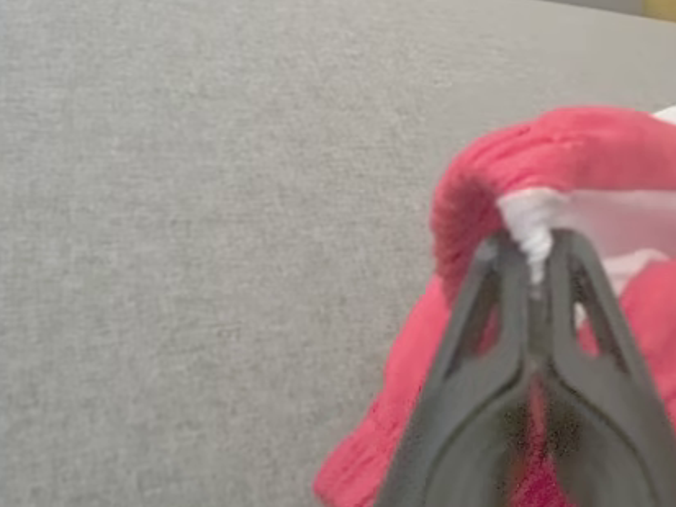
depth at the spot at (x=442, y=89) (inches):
13.1
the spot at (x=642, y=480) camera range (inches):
2.6
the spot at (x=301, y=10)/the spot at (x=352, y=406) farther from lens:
spot at (x=301, y=10)
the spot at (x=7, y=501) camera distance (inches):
7.5
